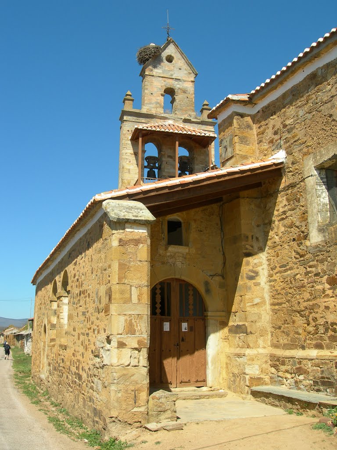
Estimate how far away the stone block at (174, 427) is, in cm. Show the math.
Edge pixels: (163, 427), (183, 425)
Actual size ~ 28.5 cm
Apparent size = sqrt((183 - 163)**2 + (427 - 425)**2) = 20 px
Focal length ~ 430 px
Depth = focal length * actual size / apparent size = 430 * 28.5 / 20 = 612.8 cm
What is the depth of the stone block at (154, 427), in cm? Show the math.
Edge pixels: (144, 428), (162, 426)
Actual size ~ 24.7 cm
Apparent size = sqrt((162 - 144)**2 + (428 - 426)**2) = 18 px
Depth = focal length * actual size / apparent size = 430 * 24.7 / 18 = 590.1 cm
